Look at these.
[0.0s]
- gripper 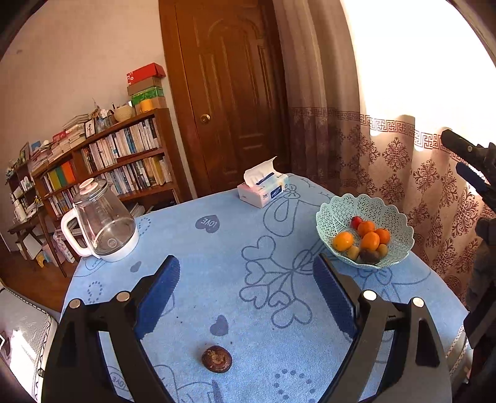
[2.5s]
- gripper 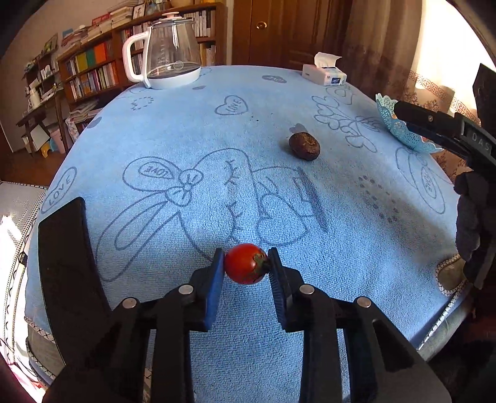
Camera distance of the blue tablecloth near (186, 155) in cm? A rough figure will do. 21 centimeters
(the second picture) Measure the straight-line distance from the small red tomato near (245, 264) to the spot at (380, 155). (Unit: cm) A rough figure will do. 29 centimeters
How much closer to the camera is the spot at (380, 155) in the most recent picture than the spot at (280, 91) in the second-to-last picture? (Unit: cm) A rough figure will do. 95 centimeters
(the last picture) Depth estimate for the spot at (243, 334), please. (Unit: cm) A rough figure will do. 11 centimeters
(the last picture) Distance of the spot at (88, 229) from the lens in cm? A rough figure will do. 14 centimeters
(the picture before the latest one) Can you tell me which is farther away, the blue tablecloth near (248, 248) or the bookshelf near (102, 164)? the bookshelf
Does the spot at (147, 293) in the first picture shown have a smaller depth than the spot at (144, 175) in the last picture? yes
